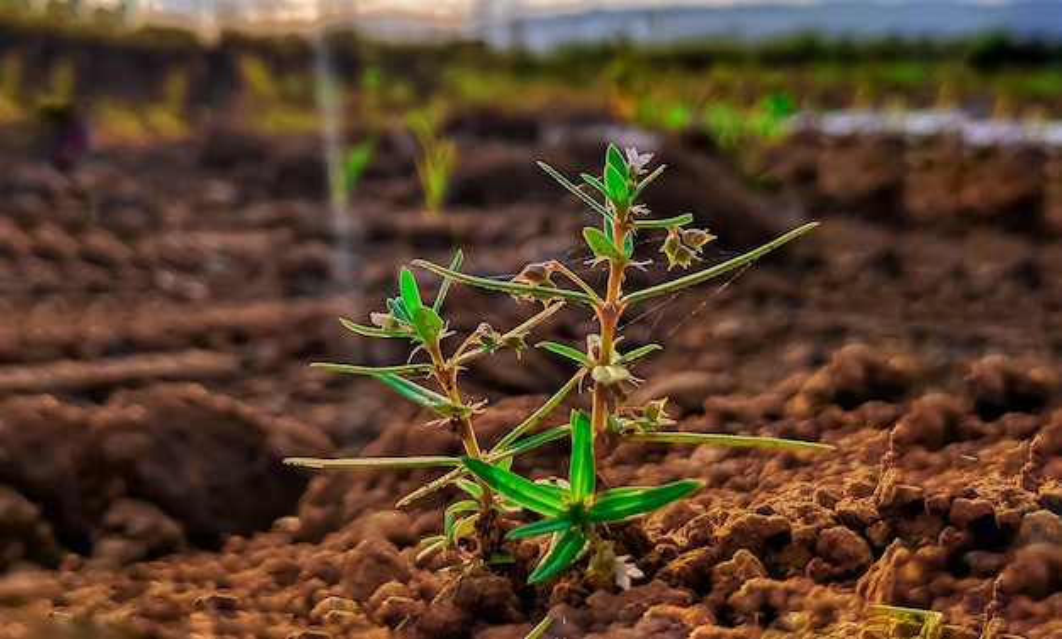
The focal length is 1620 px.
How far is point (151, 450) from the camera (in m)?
0.521
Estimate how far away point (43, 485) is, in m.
0.495
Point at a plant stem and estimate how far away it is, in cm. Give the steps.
Pixel: (609, 327)
Edges: (598, 434), (618, 212)
Apparent size = sqrt((618 - 598)^2 + (434 - 212)^2) = 223 px
Real size ≈ 5.4 cm
Distance from the camera = focal length * real size / apparent size = 1620 * 5.4 / 223 = 39.2 cm
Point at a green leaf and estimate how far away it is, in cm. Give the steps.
Pixel: (725, 441)
Edges: (621, 436), (835, 448)
Apparent size = sqrt((835 - 621)^2 + (448 - 436)^2) = 214 px
Real size ≈ 5.1 cm
Distance from the camera = focal length * real size / apparent size = 1620 * 5.1 / 214 = 38.6 cm
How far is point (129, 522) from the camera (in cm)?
49.0
